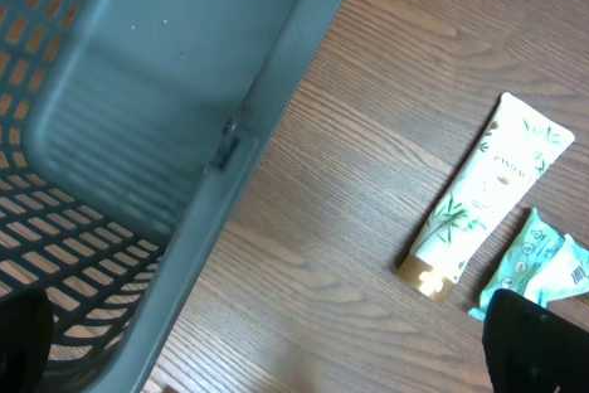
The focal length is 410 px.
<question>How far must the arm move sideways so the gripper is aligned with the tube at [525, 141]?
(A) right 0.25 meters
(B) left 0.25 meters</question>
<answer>A</answer>
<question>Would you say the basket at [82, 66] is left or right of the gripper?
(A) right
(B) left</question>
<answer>B</answer>
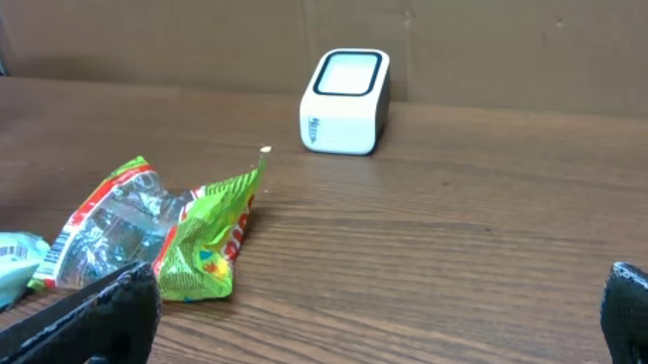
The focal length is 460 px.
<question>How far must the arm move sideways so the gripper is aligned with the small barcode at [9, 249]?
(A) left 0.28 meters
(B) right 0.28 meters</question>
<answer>A</answer>
